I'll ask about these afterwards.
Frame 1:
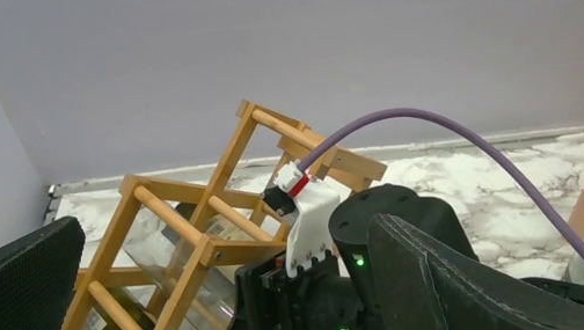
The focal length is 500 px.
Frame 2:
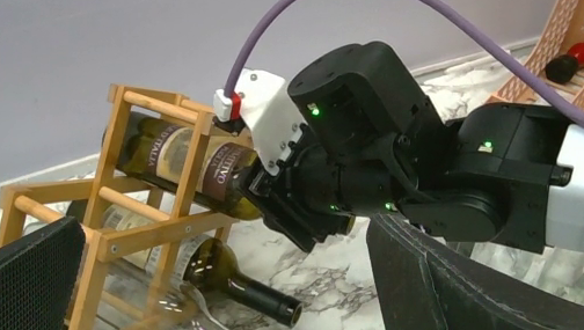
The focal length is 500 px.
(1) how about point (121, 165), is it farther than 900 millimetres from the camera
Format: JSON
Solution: {"result": false}
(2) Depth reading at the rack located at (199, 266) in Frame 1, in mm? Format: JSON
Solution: {"result_mm": 398}
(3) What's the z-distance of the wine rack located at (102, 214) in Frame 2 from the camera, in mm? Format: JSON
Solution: {"result_mm": 517}
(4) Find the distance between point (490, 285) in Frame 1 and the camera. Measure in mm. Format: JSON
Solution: {"result_mm": 94}
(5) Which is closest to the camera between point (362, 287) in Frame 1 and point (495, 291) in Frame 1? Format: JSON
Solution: {"result": "point (495, 291) in Frame 1"}
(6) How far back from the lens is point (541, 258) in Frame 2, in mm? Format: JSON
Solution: {"result_mm": 538}
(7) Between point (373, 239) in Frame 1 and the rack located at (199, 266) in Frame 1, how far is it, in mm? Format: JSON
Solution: {"result_mm": 272}
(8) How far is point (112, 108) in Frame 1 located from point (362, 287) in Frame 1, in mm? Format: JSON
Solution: {"result_mm": 555}
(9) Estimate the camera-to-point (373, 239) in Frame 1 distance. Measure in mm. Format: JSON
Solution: {"result_mm": 151}
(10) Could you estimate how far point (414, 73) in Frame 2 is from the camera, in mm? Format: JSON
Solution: {"result_mm": 864}
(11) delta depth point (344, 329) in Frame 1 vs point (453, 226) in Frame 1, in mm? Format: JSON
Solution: {"result_mm": 58}
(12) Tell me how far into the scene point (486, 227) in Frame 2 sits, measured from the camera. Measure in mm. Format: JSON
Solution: {"result_mm": 296}
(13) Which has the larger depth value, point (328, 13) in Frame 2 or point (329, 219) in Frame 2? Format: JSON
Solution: {"result": "point (328, 13) in Frame 2"}
